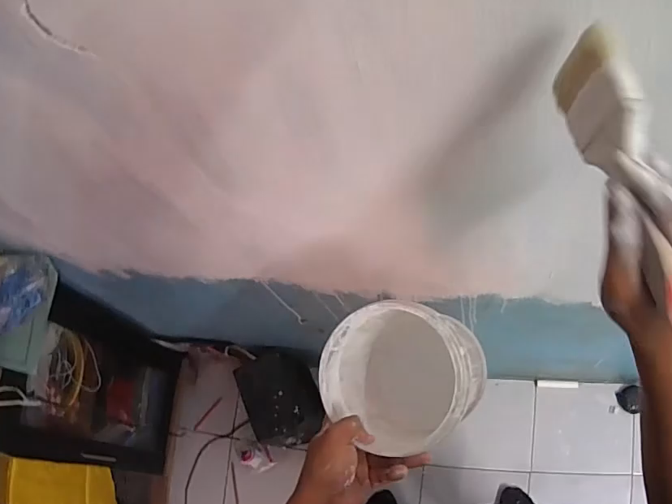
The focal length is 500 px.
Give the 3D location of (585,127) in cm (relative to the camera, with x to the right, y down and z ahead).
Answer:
(15.7, -8.5, 28.7)

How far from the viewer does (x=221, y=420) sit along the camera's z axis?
4.683ft

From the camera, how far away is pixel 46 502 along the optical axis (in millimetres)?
851

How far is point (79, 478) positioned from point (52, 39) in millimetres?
961

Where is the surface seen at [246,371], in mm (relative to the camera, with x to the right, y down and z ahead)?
(-240, 304, 1268)

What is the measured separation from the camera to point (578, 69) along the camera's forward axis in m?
0.279

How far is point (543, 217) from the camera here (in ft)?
1.743

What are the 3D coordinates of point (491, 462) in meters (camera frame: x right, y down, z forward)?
(0.399, 0.557, 1.194)

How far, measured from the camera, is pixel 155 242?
0.772m

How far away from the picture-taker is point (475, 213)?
1.834ft

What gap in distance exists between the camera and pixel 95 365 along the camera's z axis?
44.08 inches

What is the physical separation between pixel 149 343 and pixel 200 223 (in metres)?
0.838

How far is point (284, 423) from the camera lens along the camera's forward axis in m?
1.171

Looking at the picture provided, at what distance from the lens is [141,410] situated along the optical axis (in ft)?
4.391
